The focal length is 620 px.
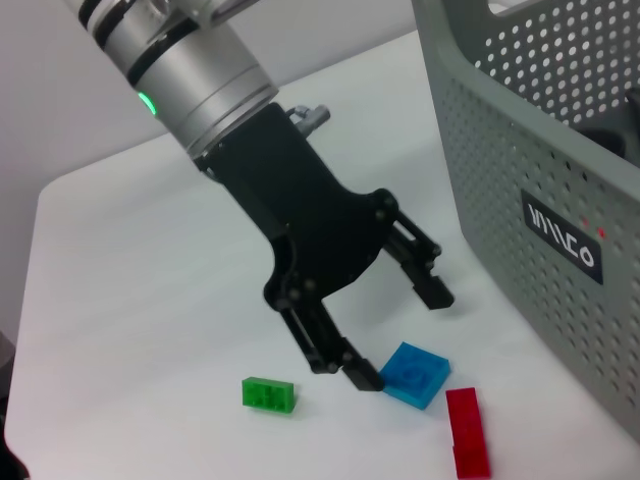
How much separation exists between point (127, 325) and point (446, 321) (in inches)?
9.69

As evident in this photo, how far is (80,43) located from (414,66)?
1.163ft

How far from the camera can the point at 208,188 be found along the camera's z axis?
1.993 ft

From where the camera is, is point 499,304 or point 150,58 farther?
point 499,304

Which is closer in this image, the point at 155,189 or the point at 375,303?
the point at 375,303

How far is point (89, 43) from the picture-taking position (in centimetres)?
65.5

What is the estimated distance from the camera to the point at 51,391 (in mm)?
448

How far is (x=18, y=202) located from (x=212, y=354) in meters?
0.435

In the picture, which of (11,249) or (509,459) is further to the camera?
(11,249)

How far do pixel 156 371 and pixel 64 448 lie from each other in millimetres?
73

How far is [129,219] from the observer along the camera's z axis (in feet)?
1.985

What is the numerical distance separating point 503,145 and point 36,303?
1.406ft

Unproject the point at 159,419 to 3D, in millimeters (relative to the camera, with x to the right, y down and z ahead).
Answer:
(-102, 114, 396)

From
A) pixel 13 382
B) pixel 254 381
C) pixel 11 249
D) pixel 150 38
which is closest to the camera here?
pixel 150 38

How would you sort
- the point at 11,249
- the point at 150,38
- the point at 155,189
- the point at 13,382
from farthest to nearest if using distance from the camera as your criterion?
1. the point at 11,249
2. the point at 155,189
3. the point at 13,382
4. the point at 150,38

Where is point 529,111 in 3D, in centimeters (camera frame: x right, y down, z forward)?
(8.4, -5.2, 25.0)

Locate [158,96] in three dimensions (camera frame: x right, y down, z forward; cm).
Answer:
(-7.7, -6.9, 29.8)

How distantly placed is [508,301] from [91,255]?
0.381 metres

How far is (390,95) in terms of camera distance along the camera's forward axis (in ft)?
2.114

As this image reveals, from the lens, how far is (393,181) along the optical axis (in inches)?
20.49

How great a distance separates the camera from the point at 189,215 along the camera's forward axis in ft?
1.899

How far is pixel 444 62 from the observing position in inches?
12.08

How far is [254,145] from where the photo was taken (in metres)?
0.292
